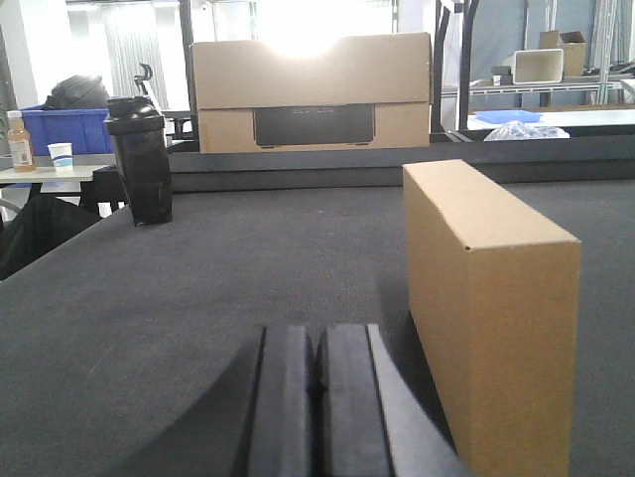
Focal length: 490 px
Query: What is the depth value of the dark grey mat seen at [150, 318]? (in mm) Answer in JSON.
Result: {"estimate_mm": 495}
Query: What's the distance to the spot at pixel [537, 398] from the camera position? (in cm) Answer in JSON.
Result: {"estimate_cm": 25.3}
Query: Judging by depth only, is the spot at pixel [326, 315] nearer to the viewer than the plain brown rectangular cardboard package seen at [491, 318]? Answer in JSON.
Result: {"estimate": false}
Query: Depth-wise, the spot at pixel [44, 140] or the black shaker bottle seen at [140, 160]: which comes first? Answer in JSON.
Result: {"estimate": "black shaker bottle seen at [140, 160]"}
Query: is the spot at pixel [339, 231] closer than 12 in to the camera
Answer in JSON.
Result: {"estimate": false}
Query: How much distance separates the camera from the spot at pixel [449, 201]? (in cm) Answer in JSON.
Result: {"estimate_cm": 31.6}
